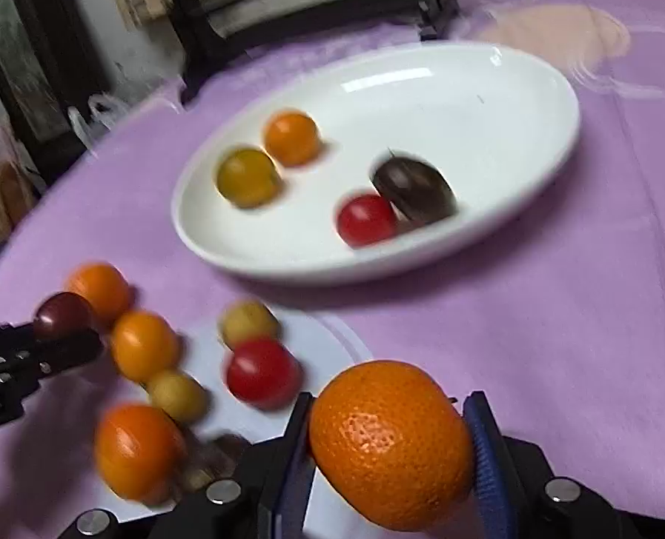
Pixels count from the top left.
**Which is farther away in this picture, the spot at column 306, row 44 or the mandarin at column 394, row 443?**
The spot at column 306, row 44

**Which is farther away in this picture, the spot at column 505, row 516 or the spot at column 550, row 453?**
The spot at column 550, row 453

**Which is farther away in this picture, the spot at column 139, row 36 or the spot at column 623, row 107?**
The spot at column 139, row 36

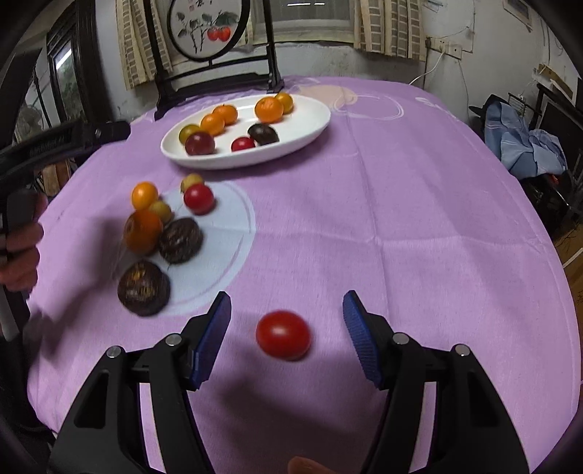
**Which is farther away in this picture, the spot at column 145, row 235 or the spot at column 243, row 396?**
The spot at column 145, row 235

**Which is farther away in this picture, the spot at column 179, row 296 or the lone red tomato at column 284, row 335?**
The spot at column 179, row 296

**Which is farther away in this picture, the spot at column 459, row 305 or the spot at column 188, row 264?**
The spot at column 188, row 264

